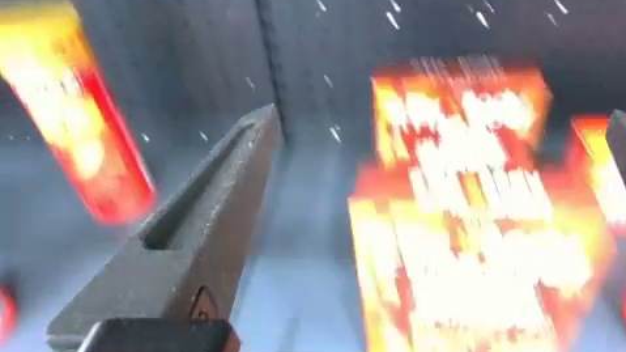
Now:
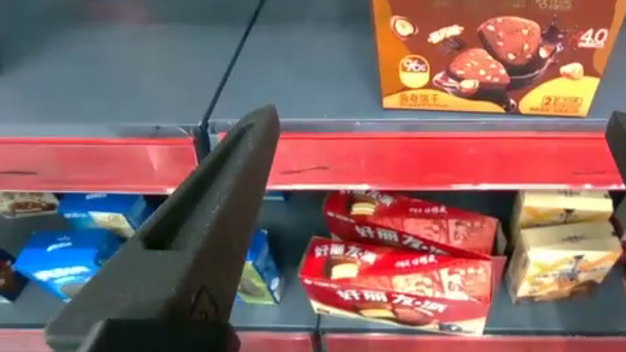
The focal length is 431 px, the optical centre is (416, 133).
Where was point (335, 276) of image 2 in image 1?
out of view
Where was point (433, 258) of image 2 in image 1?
out of view
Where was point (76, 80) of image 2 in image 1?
hidden
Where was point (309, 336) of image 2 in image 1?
out of view
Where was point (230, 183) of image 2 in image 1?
on the gripper
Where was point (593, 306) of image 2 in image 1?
out of view
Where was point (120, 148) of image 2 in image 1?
out of view
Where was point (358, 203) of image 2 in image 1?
out of view
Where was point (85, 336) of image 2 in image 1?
on the gripper
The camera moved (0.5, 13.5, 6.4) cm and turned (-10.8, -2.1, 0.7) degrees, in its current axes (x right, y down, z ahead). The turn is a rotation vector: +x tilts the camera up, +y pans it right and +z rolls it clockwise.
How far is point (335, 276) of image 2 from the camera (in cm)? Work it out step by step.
Same point in image 1: out of view, so can't triangulate
Estimated depth: about 52.2 cm
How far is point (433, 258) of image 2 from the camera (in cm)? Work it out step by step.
Same point in image 1: out of view, so can't triangulate
Estimated depth: about 52.7 cm
